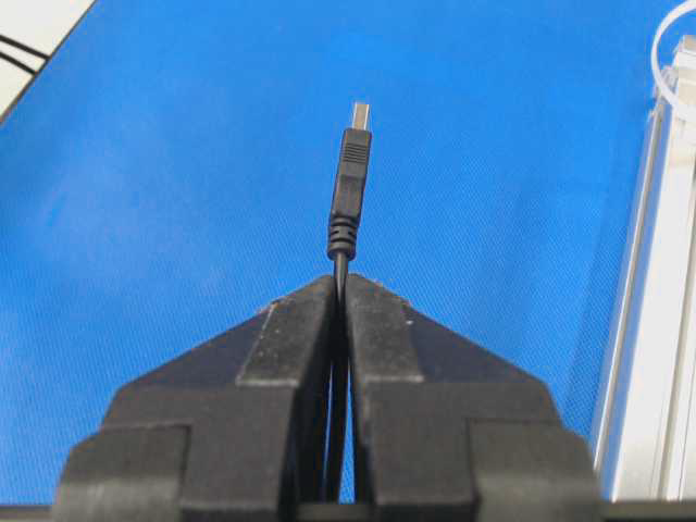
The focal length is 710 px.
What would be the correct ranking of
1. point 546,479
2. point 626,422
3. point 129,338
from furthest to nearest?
point 129,338 > point 626,422 > point 546,479

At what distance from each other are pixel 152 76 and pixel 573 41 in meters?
0.186

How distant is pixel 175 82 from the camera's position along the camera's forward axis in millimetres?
297

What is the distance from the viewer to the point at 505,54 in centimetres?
31.1

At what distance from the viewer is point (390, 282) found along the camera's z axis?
254mm

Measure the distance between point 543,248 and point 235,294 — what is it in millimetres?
114

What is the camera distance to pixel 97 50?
30.5cm

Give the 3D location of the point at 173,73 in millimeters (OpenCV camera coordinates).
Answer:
(-72, -84, 300)

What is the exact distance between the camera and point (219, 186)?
0.893 ft

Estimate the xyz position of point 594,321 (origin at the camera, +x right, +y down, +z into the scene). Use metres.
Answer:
(0.088, 0.018, 0.249)

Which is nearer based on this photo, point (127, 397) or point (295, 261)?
point (127, 397)

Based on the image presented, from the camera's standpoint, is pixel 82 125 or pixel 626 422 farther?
pixel 82 125

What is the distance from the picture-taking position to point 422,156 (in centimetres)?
28.3

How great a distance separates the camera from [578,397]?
23.5 centimetres

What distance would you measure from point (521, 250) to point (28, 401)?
7.01 inches

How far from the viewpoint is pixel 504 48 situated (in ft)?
1.027

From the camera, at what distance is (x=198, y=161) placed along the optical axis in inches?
10.93

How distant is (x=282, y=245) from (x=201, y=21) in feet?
0.403

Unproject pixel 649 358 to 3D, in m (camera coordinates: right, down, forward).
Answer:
(0.097, 0.028, 0.224)

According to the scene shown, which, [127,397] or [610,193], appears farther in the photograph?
[610,193]

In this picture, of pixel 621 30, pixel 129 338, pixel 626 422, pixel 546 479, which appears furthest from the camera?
pixel 621 30

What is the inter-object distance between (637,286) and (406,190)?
0.091m

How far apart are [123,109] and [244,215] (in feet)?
0.241
